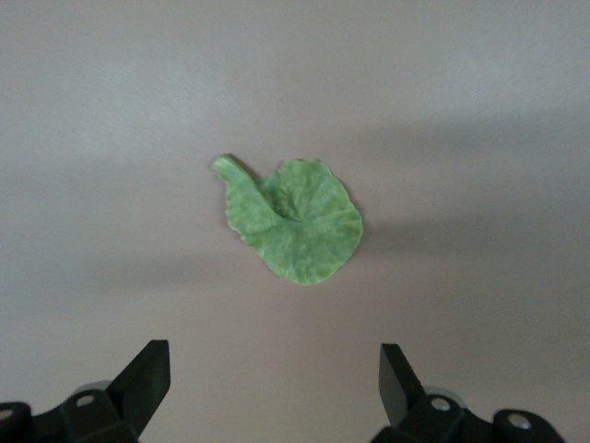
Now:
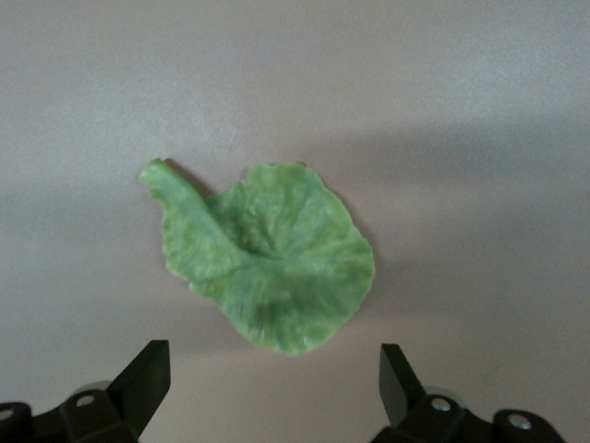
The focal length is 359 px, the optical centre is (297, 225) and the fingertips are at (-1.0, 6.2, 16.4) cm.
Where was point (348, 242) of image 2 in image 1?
[346, 212]
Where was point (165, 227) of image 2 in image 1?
[228, 198]
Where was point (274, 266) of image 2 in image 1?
[297, 226]
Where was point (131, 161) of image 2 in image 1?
[205, 153]
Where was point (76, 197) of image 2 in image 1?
[167, 178]
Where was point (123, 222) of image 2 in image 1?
[198, 195]
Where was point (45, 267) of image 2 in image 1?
[142, 223]
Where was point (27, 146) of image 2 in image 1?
[133, 141]
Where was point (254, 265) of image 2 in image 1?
[285, 225]
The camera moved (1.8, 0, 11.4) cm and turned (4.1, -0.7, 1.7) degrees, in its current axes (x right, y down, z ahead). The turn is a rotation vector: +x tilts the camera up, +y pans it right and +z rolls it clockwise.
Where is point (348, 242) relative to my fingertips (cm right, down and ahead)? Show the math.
In image 1: (346, 212)
Lens distortion: small
With the camera's turn undone = (346, 212) rotated by (-4.1, 0.7, -1.7) degrees = (350, 236)
Disparity in y = 236 - 242 = -6 px, too small to triangulate
Estimated depth ≈ 21.1 cm
Right of the camera = (x - centre x) × depth / focal length = (348 - 297) × 21.1 / 359 = 3.0 cm
Down from the camera = (y - centre y) × depth / focal length = (242 - 225) × 21.1 / 359 = 1.0 cm
Offset = (right, down, depth) - fingertips = (3.0, 1.0, 21.1) - (-1.0, 6.2, 16.4) = (4.0, -5.2, 4.7) cm
Between the fingers? no
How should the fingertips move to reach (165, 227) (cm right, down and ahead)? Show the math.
In image 1: (228, 198)
Lens distortion: small
With the camera's turn undone = (228, 198) rotated by (-4.1, 0.7, -1.7) degrees = (232, 226)
Disparity in x = 232 - 165 = 67 px
Pixels from centre = 232 - 297 = -65 px
Depth = (focal length × move right - pixels from centre × move ahead) / disparity = (359 × 1.8 - (-65) × 11.4) / 67 = (646.2 - (-741)) / 67 = 1387.2 / 67 = 20.7 cm
Right of the camera = (x - centre x) × depth / focal length = (165 - 297) × 20.7 / 359 = -7.6 cm
Down from the camera = (y - centre y) × depth / focal length = (227 - 225) × 20.7 / 359 = 0.1 cm
Offset = (right, down, depth) - fingertips = (-7.6, 0.1, 20.7) - (-1.0, 6.2, 16.4) = (-6.6, -6.1, 4.3) cm
Between the fingers? no
